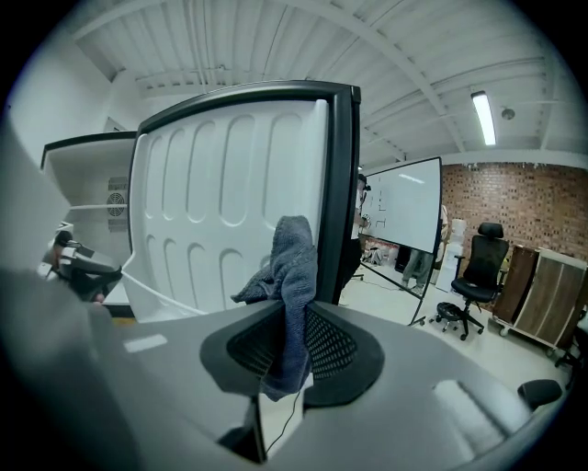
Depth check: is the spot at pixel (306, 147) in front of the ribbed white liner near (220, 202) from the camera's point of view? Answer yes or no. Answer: Yes.
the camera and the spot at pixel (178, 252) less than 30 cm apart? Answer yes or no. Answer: Yes.
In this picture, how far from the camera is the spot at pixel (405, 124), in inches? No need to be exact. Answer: Estimated at 68 in.
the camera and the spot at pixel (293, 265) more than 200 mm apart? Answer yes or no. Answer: No.
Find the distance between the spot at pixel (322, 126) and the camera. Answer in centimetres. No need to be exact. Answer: Maybe 12 cm.
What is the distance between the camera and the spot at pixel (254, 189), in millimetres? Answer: It's about 148 mm away.
